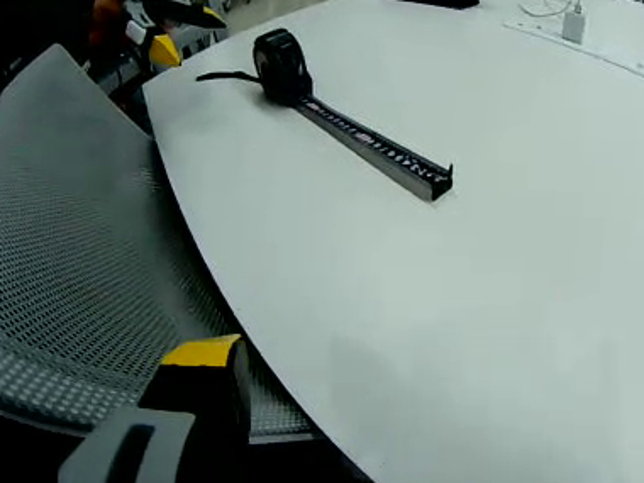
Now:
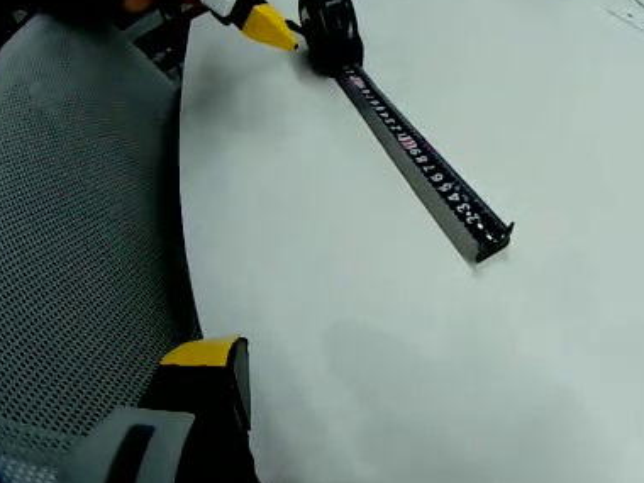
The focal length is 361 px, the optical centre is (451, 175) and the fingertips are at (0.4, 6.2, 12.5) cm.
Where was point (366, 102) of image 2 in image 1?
[324, 119]
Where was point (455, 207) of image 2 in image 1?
[409, 168]
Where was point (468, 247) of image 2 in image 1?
[423, 191]
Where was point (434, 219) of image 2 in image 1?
[394, 182]
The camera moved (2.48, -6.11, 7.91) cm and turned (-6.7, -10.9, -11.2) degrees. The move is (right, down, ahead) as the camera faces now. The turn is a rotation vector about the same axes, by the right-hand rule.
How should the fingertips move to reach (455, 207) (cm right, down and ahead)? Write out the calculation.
Match in image 1: (409, 168)
Lens distortion: small
With the camera's turn undone = (409, 168) rotated by (6.7, 10.9, 11.2) degrees = (484, 124)
Disparity in y = 124 - 207 = -83 px
Pixels from centre = 124 - 175 = -51 px
Depth = (focal length * move down - pixels from centre * move ahead) / disparity = (361 * (-6.11) - (-51) * 7.91) / (-83) = (-2205.71 - (-403.41)) / (-83) = -1802.3 / (-83) = 21.7 cm
Right of the camera = (x - centre x) * depth / focal length = (455 - 451) * 21.7 / 361 = 0.2 cm
Down from the camera = (y - centre y) * depth / focal length = (207 - 175) * 21.7 / 361 = 1.9 cm
Offset = (right, down, depth) - fingertips = (0.2, 1.9, 21.7) - (0.4, 6.2, 12.5) = (-0.2, -4.3, 9.2) cm
Between the fingers? no
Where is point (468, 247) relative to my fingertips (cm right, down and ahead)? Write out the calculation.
Match in image 1: (423, 191)
Lens distortion: small
With the camera's turn undone = (423, 191) rotated by (6.7, 10.9, 11.2) degrees = (493, 150)
Disparity in y = 150 - 247 = -97 px
Pixels from centre = 150 - 175 = -25 px
Depth = (focal length * move down - pixels from centre * move ahead) / disparity = (361 * (-6.11) - (-25) * 7.91) / (-97) = (-2205.71 - (-197.75)) / (-97) = -2007.96 / (-97) = 20.7 cm
Right of the camera = (x - centre x) * depth / focal length = (468 - 451) * 20.7 / 361 = 1.0 cm
Down from the camera = (y - centre y) * depth / focal length = (247 - 175) * 20.7 / 361 = 4.1 cm
Offset = (right, down, depth) - fingertips = (1.0, 4.1, 20.7) - (0.4, 6.2, 12.5) = (0.6, -2.1, 8.2) cm
Between the fingers? no
